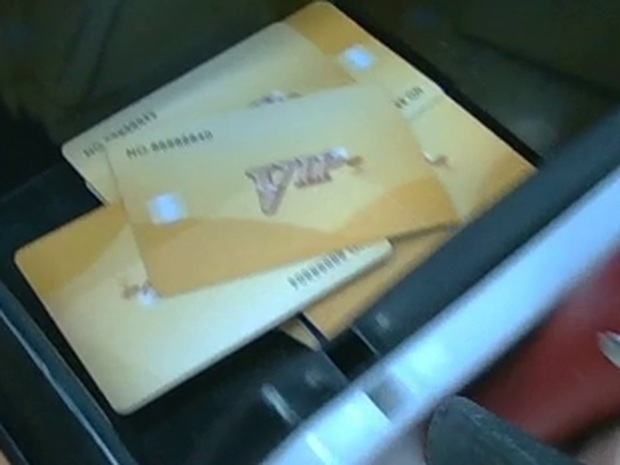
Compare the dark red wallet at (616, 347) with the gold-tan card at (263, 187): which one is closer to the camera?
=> the dark red wallet
